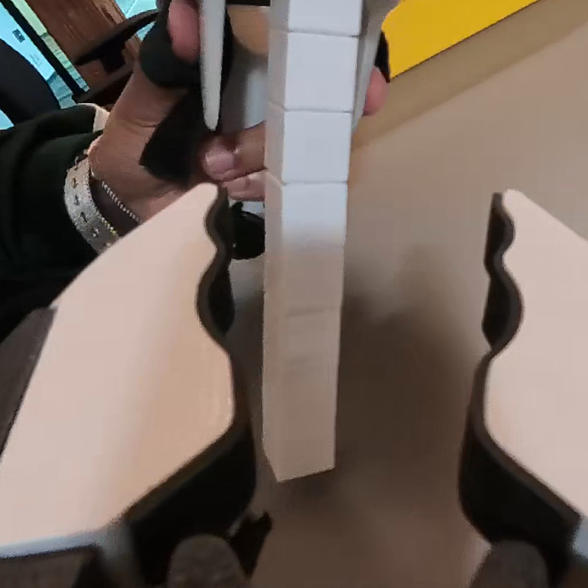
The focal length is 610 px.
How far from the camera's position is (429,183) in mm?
323

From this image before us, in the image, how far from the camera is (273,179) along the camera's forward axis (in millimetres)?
170

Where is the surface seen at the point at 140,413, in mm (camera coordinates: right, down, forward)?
(-18, 14, 80)

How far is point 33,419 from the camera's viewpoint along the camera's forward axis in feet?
0.26

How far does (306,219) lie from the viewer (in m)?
0.17

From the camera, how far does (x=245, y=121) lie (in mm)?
231

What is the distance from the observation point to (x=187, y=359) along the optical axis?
8.7 centimetres

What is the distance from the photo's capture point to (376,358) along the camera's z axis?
0.25 m

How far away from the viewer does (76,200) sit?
298 mm

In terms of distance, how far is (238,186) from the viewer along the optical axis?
23.8 cm
